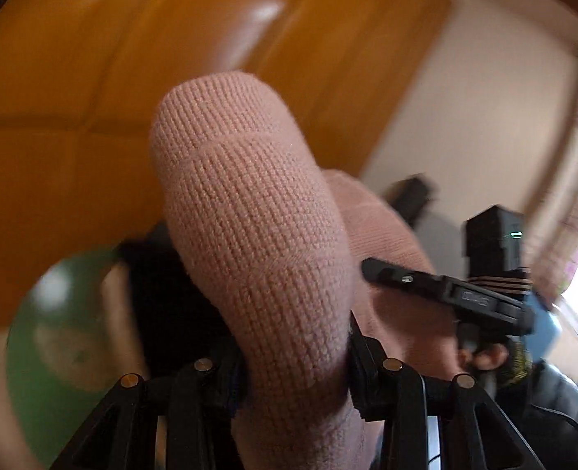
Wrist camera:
### What depth would a depth sensor at the camera report for the spot at pixel (381, 96), in millimeters? Leave out the unit.
1142

### How much farther away does the spot at pixel (460, 190) sit than the spot at pixel (130, 379), in millimeters? Leave out the unit.
1164

### Depth to the spot at pixel (205, 69), please. I need it in millimeters. Leave out the unit.
508

### is the spot at pixel (442, 157) closer than 3000 millimeters to the camera
Yes

